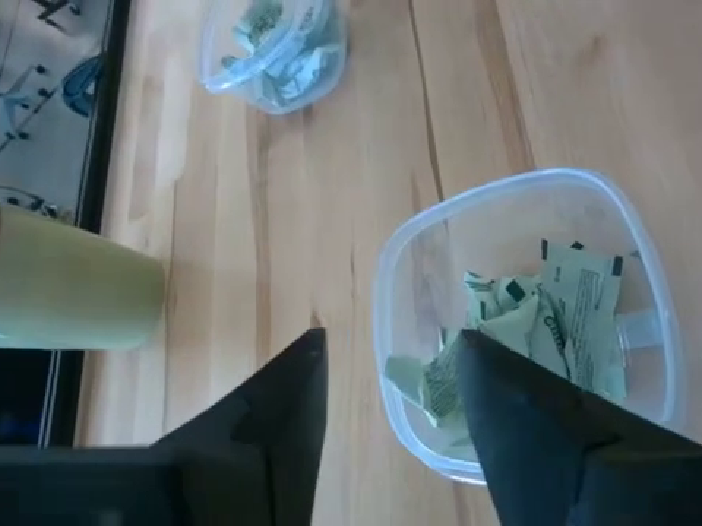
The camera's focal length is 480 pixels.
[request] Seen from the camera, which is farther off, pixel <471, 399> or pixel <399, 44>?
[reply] pixel <399, 44>
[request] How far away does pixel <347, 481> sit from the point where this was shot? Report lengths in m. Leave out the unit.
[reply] 0.221
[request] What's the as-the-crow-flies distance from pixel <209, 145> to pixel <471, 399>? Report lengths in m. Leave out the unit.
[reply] 0.332
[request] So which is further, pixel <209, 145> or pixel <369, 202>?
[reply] pixel <209, 145>
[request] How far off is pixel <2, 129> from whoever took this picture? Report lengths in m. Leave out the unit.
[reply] 3.635
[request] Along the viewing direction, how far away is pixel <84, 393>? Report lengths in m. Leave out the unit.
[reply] 0.405
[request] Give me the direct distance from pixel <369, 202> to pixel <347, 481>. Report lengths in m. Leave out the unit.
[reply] 0.140
